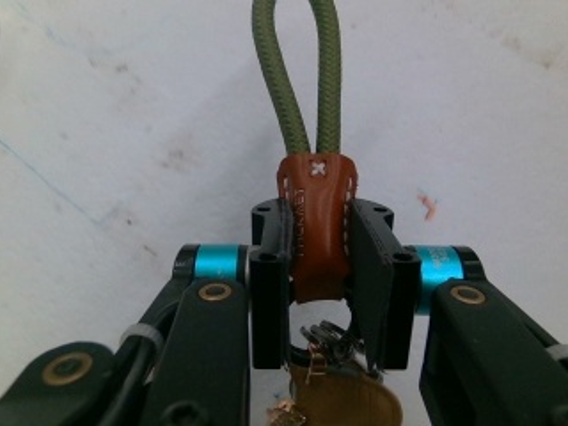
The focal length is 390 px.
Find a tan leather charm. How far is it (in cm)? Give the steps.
Position in the image: (316, 176)
Edge pixels: (316, 155), (316, 299)
Size in the image = 299 - 155 = 144 px
Physical size ≈ 4.4 cm
Distance = focal length · physical size / size in the image = 390 · 4.4 / 144 = 11.9 cm
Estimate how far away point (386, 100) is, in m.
0.171
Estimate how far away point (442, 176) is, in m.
0.160
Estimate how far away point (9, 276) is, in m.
0.154
